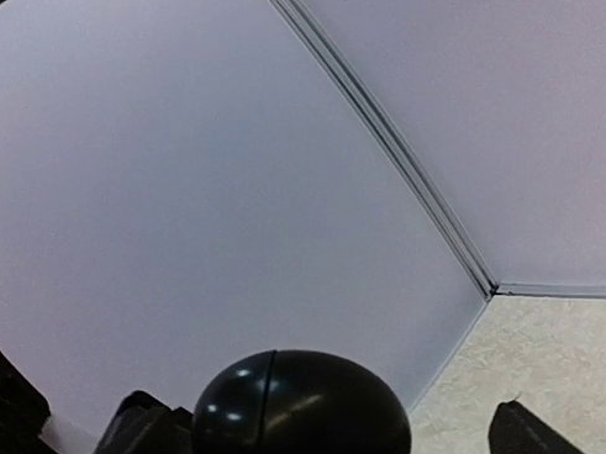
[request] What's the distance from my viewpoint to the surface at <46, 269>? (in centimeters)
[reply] about 49.4 cm
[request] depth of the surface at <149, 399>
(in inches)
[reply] about 6.1 in
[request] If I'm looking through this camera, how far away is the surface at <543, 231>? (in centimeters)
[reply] about 60.3 cm
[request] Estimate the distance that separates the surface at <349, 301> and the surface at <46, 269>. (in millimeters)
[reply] about 465 mm
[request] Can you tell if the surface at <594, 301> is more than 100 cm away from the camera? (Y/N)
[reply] N
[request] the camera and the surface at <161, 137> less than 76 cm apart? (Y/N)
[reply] Y
